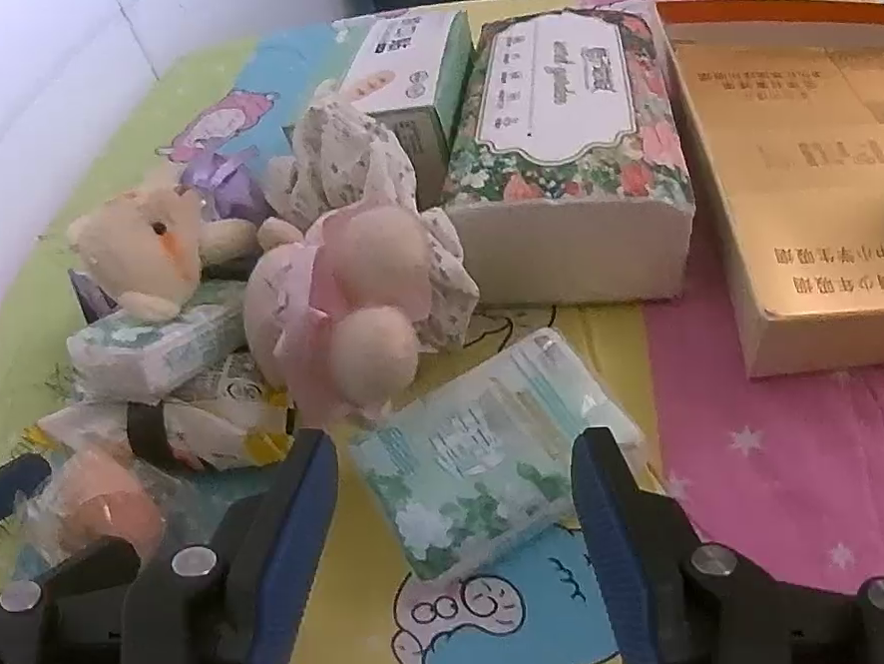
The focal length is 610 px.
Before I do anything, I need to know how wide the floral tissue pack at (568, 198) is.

Maybe 81 mm.

